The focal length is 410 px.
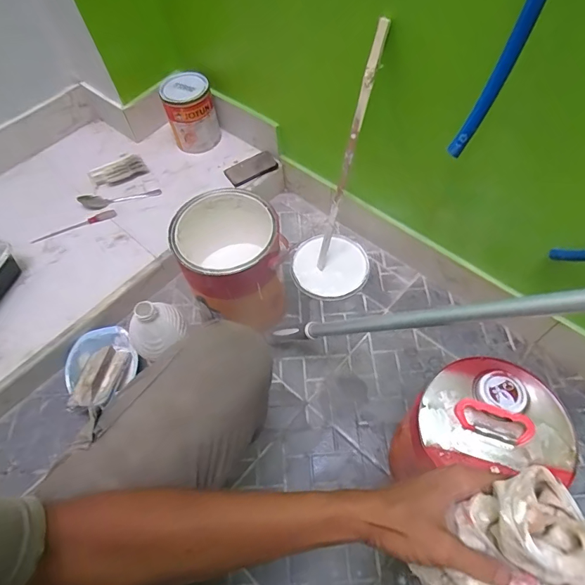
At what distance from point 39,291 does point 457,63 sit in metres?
0.829

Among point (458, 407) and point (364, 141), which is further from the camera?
point (364, 141)

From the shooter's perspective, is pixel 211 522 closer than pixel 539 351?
Yes

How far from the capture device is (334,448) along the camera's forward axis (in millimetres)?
701

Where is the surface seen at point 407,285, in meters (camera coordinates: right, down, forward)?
(0.240, -0.015, 0.864)

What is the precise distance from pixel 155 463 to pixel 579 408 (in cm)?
71.7

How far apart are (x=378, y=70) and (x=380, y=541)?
60.3 centimetres

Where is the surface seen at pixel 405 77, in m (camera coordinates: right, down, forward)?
(0.171, -0.325, 0.626)

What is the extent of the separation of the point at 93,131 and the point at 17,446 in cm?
72.9

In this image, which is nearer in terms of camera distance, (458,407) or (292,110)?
(458,407)

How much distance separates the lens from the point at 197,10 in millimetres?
742

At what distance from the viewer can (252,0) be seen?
0.703 metres

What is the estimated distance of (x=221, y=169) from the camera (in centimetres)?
94.6

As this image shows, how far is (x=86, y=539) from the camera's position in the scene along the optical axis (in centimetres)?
32.3

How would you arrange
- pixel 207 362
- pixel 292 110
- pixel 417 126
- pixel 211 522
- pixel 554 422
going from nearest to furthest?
1. pixel 211 522
2. pixel 207 362
3. pixel 554 422
4. pixel 417 126
5. pixel 292 110

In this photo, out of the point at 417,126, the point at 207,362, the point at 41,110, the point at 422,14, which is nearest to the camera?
the point at 207,362

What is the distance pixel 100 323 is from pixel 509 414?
2.285 ft

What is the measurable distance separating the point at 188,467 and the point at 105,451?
80 millimetres

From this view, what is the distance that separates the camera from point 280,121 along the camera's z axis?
1135mm

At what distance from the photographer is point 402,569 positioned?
61.1 cm

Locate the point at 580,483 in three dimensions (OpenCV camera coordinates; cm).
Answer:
(45.6, 30.3, 65.5)

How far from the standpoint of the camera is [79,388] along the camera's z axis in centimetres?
69.9

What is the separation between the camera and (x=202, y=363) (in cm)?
40.0
